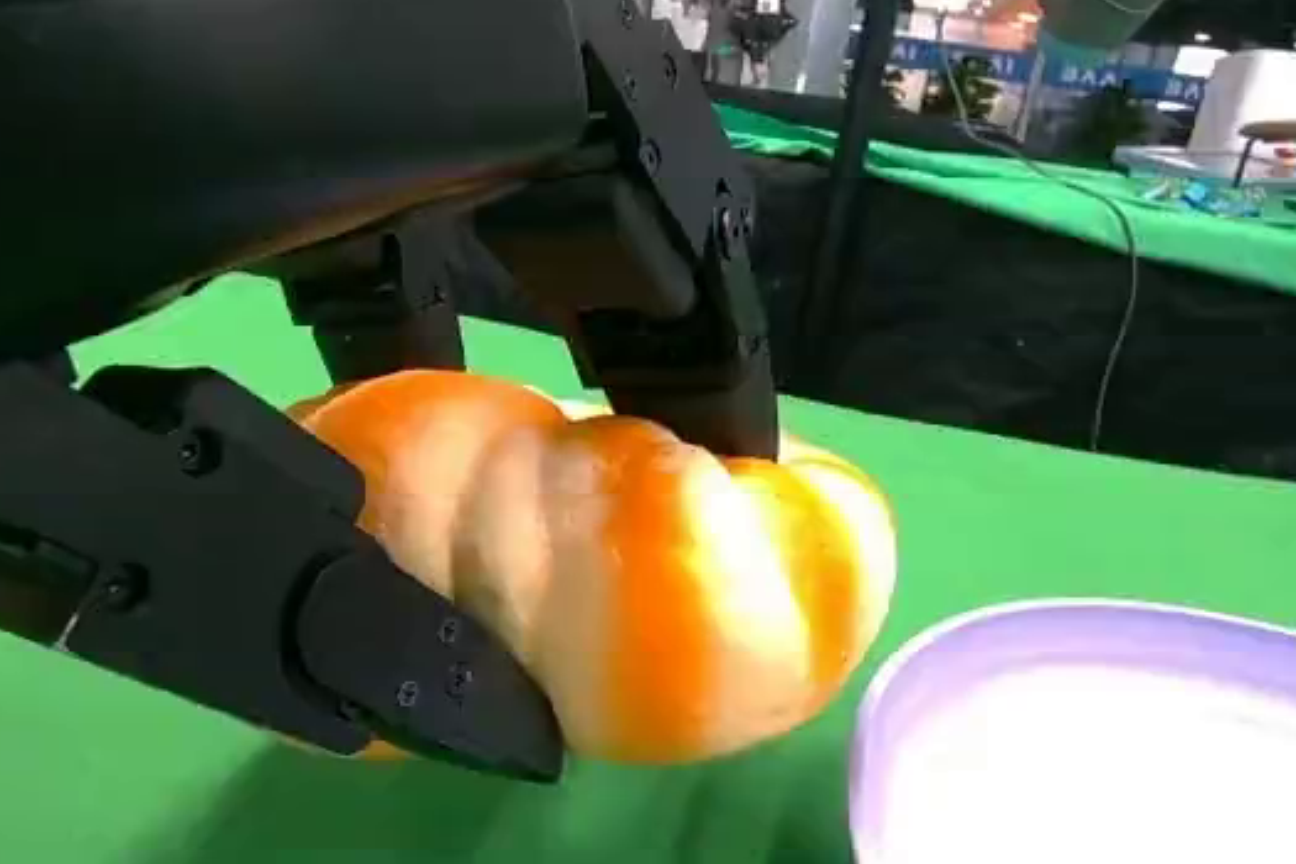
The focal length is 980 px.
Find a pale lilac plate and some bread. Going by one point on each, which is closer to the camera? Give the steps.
Pale lilac plate: pixel (1117, 803), depth: about 19.7 cm
Bread: pixel (687, 598), depth: about 12.4 cm
Depths: 12.4 < 19.7
Closer to the camera: bread
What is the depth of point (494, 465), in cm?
13.0
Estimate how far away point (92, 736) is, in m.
0.18
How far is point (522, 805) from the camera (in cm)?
18.0
